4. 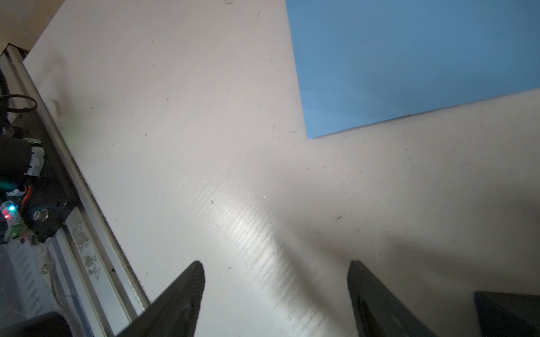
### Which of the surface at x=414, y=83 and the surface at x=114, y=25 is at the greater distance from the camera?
The surface at x=114, y=25

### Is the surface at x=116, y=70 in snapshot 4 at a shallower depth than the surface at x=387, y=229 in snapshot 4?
No

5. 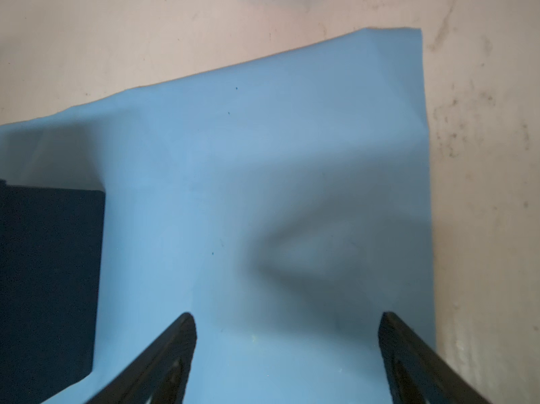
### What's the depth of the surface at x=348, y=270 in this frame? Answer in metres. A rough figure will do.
0.11 m

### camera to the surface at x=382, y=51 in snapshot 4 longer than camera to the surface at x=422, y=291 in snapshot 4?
Yes

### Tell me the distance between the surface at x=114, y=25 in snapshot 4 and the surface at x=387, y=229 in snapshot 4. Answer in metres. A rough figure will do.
0.41 m

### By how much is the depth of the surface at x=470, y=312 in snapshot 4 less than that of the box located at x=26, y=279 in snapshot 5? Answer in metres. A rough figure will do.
0.03 m

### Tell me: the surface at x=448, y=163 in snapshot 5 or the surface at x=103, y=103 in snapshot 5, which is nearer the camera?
The surface at x=448, y=163 in snapshot 5

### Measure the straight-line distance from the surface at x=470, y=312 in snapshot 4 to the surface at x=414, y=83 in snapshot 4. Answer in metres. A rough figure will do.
0.13 m

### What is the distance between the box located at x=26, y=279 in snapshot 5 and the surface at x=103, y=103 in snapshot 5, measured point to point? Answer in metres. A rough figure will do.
0.12 m

